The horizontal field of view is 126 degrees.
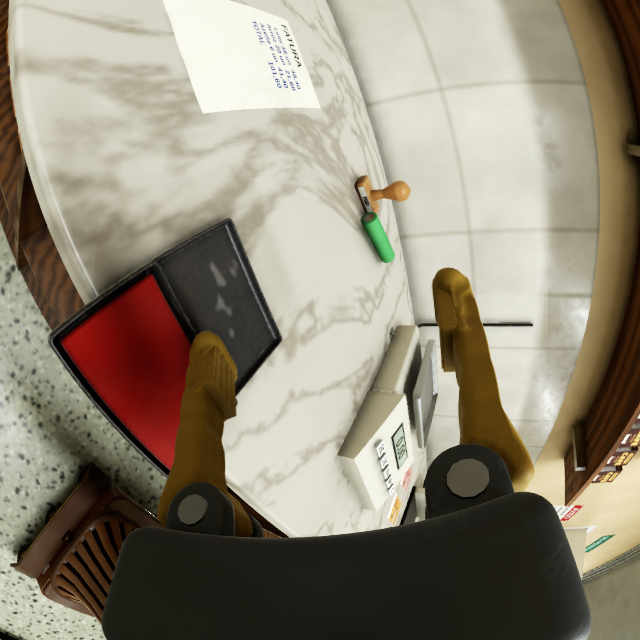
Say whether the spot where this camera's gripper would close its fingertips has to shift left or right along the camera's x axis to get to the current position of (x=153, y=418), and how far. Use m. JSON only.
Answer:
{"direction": "left", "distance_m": 0.094}

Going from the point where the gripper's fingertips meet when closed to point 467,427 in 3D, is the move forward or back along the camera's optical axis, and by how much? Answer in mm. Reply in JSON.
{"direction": "back", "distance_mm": 75}

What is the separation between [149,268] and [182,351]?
0.051 m

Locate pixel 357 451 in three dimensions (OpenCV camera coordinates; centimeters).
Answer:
(4.8, 16.9, 34.5)

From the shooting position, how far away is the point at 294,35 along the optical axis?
253 millimetres

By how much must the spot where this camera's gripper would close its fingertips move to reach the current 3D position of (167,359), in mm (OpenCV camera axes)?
(-88, 20, 10)

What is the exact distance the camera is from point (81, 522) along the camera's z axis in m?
0.536

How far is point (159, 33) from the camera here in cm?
11.5

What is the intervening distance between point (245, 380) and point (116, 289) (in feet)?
0.384

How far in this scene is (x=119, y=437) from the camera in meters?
0.833

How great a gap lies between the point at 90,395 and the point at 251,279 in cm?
14.2

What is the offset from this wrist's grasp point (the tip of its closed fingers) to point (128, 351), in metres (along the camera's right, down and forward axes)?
(-0.100, 0.014, -0.011)

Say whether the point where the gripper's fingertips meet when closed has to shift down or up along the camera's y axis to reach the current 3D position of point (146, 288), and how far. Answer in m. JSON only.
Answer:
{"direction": "up", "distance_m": 0.019}

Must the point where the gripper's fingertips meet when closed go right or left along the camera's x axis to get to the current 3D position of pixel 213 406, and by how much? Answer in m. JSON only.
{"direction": "left", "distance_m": 0.045}

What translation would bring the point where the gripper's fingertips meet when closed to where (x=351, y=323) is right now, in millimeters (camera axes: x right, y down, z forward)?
(38, 2, 245)

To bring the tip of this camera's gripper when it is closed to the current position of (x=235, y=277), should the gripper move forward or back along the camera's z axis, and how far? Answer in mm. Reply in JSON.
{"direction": "forward", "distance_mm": 69}

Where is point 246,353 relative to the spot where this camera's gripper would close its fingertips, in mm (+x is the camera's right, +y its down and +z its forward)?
(-59, 23, 79)

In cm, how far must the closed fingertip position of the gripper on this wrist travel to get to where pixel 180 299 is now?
9.5

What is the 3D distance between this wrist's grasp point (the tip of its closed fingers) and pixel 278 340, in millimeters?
115

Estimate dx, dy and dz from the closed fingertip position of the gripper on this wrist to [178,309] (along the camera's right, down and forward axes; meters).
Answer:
(-0.083, -0.008, 0.016)
